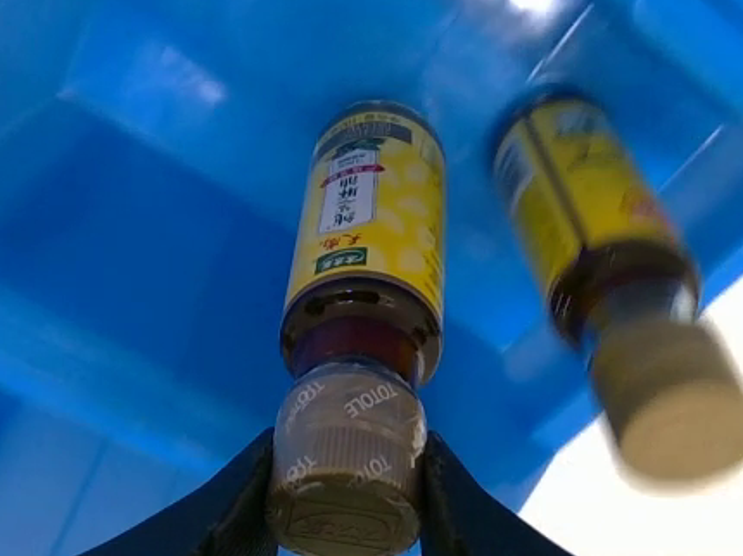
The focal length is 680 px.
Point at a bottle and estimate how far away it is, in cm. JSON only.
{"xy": [363, 306], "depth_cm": 15.0}
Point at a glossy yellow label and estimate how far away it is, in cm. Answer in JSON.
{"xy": [374, 202], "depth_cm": 17.2}
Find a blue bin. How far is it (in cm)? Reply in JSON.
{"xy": [75, 125], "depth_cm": 23.0}
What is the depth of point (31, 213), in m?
0.19
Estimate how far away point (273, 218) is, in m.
0.26
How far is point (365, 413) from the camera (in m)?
0.12
